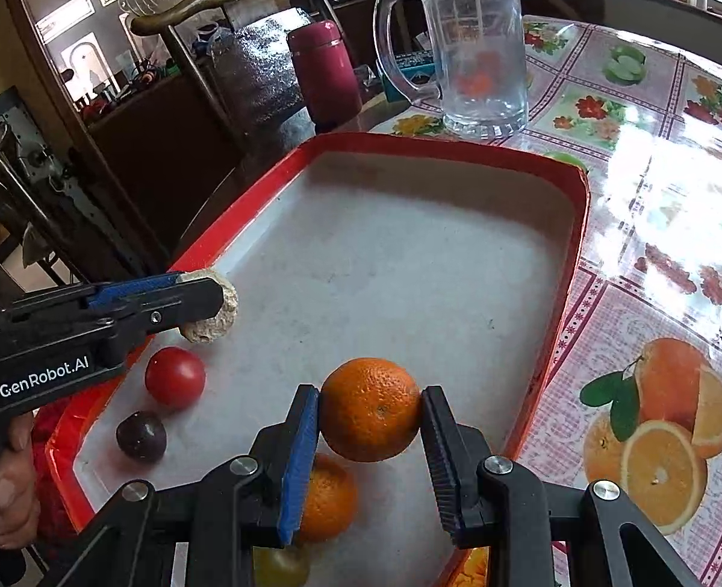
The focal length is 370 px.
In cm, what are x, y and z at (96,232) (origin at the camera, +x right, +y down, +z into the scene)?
(-80.6, -18.9, 91.0)

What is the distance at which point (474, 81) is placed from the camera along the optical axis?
25.0cm

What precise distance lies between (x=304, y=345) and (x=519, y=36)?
0.895ft

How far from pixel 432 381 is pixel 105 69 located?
491.1 cm

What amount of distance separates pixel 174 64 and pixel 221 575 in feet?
4.08

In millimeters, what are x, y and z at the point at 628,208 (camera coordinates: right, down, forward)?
(174, -57, 191)

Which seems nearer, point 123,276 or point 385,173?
point 385,173

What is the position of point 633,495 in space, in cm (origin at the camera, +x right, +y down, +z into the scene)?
(10.5, 7.8, 9.8)

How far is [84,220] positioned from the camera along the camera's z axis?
869 mm

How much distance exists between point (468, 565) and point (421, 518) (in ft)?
0.09

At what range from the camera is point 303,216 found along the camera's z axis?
25.6 centimetres

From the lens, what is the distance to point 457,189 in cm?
22.6

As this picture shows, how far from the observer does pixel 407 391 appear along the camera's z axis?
115 mm

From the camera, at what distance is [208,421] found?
0.17 meters

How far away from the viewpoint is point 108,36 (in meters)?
2.73

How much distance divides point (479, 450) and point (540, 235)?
0.15 meters

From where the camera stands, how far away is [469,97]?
0.26m

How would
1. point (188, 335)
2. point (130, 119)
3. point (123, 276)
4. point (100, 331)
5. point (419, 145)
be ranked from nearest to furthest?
point (100, 331)
point (188, 335)
point (419, 145)
point (130, 119)
point (123, 276)

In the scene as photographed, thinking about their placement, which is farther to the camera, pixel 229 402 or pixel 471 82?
pixel 471 82

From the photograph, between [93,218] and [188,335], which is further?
[93,218]

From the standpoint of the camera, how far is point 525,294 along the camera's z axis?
17.0 centimetres

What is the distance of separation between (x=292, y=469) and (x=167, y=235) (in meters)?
1.23

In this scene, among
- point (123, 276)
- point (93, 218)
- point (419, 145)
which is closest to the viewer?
point (419, 145)
